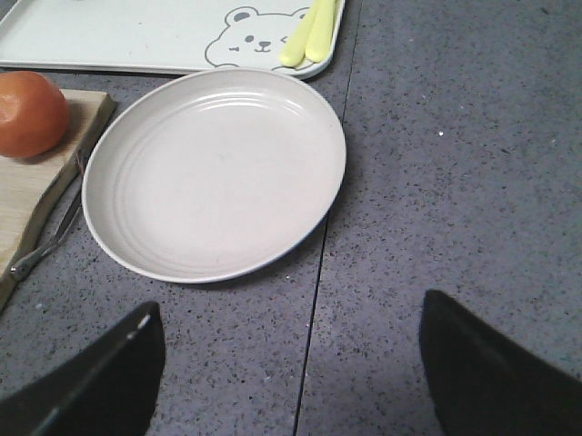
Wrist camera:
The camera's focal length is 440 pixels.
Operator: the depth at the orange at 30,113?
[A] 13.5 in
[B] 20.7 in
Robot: A
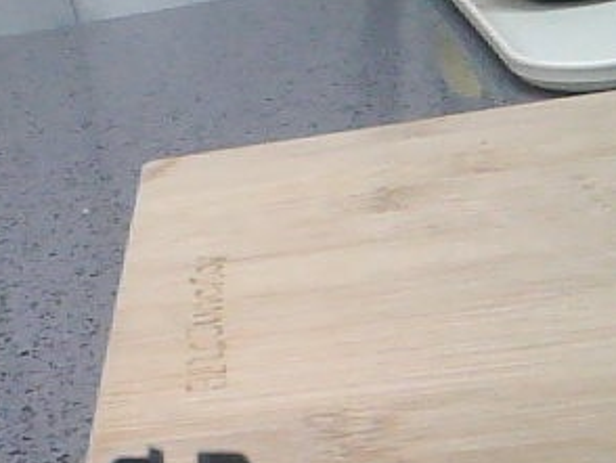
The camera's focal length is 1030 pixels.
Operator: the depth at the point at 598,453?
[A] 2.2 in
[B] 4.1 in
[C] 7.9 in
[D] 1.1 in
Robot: C
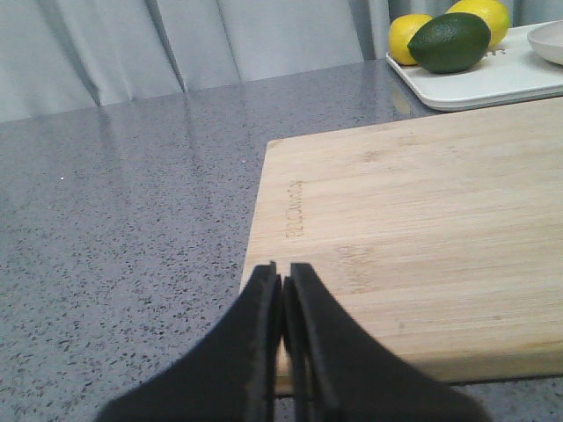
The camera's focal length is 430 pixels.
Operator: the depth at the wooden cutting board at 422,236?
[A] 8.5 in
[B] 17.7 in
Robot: A
